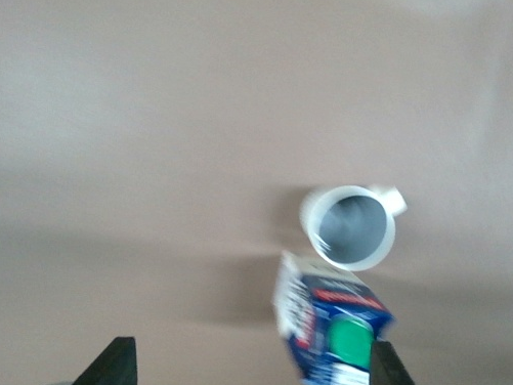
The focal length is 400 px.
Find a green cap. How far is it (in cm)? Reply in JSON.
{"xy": [349, 333], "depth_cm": 30.2}
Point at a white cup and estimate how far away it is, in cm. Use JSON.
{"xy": [347, 220], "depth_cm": 49.2}
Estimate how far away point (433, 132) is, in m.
0.489
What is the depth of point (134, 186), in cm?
46.8
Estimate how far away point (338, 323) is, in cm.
30.2
